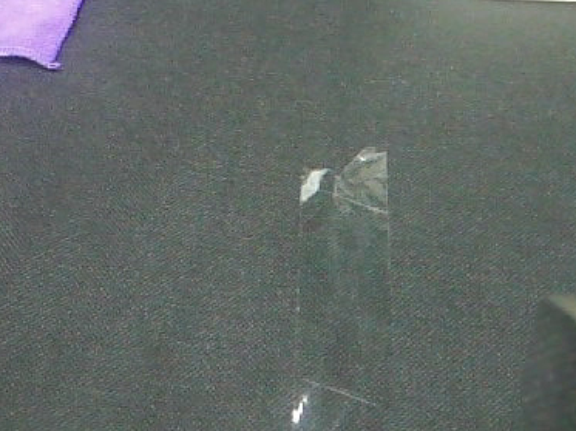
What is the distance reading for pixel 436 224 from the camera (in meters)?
0.39

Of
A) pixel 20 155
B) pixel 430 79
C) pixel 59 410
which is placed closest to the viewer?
pixel 59 410

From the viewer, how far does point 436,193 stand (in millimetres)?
397

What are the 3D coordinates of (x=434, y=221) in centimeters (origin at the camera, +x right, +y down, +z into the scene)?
(7.2, 0.3, 38.9)

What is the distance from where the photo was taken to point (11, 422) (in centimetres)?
32.1

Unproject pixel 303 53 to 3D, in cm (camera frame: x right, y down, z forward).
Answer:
(0.9, -9.2, 43.3)

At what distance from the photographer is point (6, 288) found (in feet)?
1.14

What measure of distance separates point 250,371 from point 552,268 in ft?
0.51

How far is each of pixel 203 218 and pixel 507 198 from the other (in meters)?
0.15

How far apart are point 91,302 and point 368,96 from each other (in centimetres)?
18.4

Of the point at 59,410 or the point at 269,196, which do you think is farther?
the point at 269,196

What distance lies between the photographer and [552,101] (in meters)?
0.43

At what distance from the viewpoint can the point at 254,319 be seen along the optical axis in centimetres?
35.4

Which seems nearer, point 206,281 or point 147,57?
point 206,281

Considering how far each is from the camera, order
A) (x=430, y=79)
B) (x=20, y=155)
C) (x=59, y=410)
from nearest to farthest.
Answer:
(x=59, y=410), (x=20, y=155), (x=430, y=79)

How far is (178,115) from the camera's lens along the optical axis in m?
0.40

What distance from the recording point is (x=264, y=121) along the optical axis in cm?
40.7

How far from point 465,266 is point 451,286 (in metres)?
0.01

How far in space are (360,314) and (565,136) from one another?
0.519 ft

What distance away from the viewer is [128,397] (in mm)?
331

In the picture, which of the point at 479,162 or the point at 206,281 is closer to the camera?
the point at 206,281

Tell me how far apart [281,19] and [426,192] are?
0.14 m

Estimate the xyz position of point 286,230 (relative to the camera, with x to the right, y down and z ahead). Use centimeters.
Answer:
(-0.1, 0.7, 37.7)
